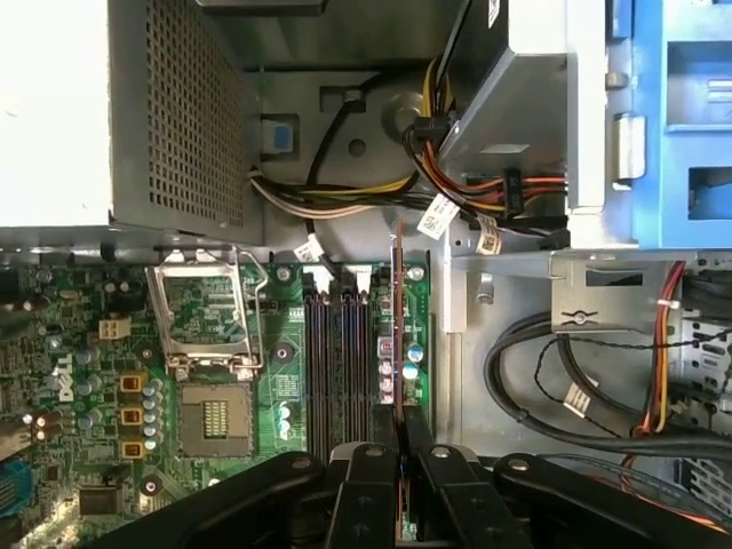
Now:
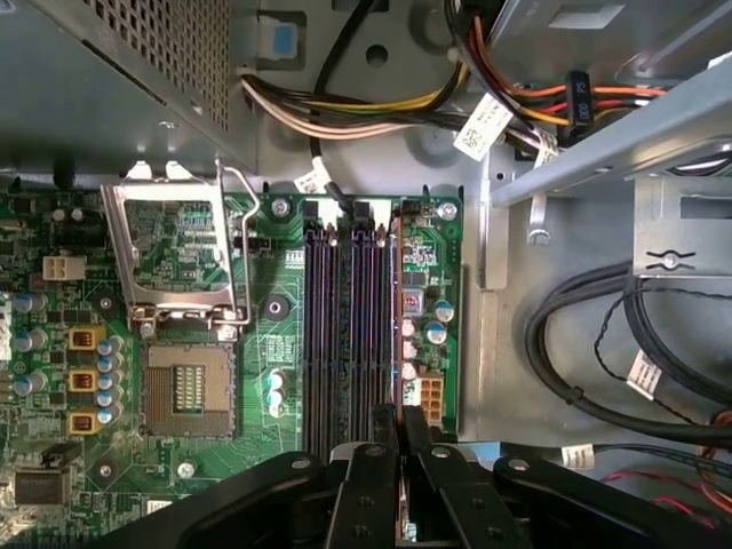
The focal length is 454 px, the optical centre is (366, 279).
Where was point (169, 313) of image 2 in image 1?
[199, 361]
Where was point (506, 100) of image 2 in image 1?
[453, 198]
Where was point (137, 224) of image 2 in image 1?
[171, 291]
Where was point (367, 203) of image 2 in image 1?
[352, 271]
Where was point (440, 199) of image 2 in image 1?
[411, 264]
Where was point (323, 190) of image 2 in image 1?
[316, 258]
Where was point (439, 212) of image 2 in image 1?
[410, 274]
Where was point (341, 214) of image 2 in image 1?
[332, 278]
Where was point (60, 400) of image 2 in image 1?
[112, 432]
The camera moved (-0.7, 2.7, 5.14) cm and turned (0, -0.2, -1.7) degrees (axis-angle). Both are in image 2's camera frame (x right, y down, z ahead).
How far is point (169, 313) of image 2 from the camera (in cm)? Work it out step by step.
In image 1: (199, 361)
Lens distortion: small
Without the rotation = (199, 361) rotated by (0, 0.2, 1.7) degrees = (198, 356)
Shift in y = 356 − 313 = 43 px
Pixels from centre = 356 − 279 = 77 px
Depth = (focal length × move down − pixels from centre × move ahead) ÷ shift = (454 × 2.7 − 77 × 5.14) ÷ 43 = (1225.8 − 395.78) ÷ 43 = 830.02 ÷ 43 = 19.3 cm
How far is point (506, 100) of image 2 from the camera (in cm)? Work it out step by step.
In image 1: (453, 198)
Lens distortion: small
Without the rotation = (453, 198) rotated by (0, 0.2, 1.7) degrees = (457, 201)
Shift in y = 201 − 100 = 101 px
Pixels from centre = 201 − 279 = -78 px
Depth = (focal length × move down − pixels from centre × move ahead) ÷ shift = (454 × 2.7 − (-78) × 5.14) ÷ 101 = (1225.8 − (-400.92)) ÷ 101 = 1626.72 ÷ 101 = 16.1 cm
